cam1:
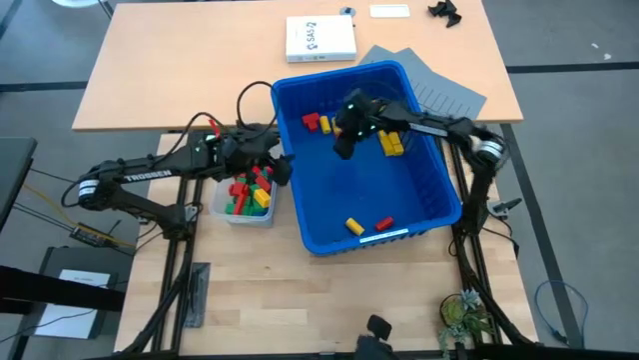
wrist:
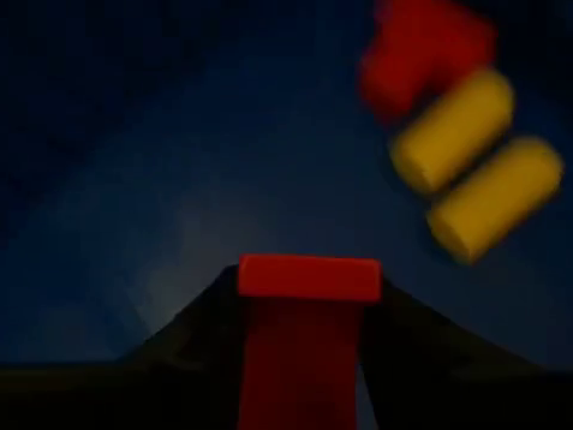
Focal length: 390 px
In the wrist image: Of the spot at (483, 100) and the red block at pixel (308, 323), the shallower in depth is the red block at pixel (308, 323).
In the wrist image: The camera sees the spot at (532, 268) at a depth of 21.2 cm.
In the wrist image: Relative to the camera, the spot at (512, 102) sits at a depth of 21.0 cm.
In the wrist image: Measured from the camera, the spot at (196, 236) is 23.0 cm away.
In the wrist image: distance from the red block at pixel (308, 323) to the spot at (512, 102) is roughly 18.4 cm
